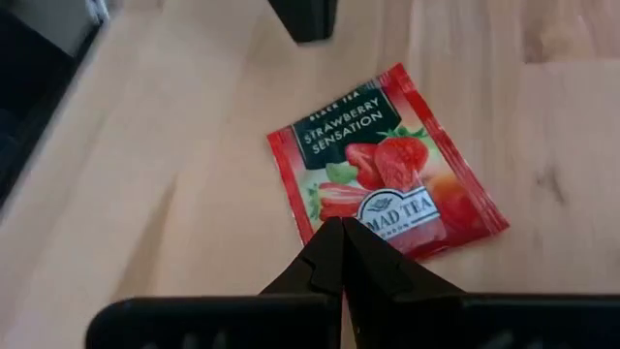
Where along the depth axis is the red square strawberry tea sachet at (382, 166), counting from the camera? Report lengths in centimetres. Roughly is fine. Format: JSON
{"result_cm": 12}

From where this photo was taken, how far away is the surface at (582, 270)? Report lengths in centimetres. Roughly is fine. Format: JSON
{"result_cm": 9}

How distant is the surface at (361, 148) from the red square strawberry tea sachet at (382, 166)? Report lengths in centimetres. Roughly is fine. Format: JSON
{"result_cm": 1}

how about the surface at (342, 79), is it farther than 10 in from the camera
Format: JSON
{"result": false}

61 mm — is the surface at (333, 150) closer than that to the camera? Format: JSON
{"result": false}

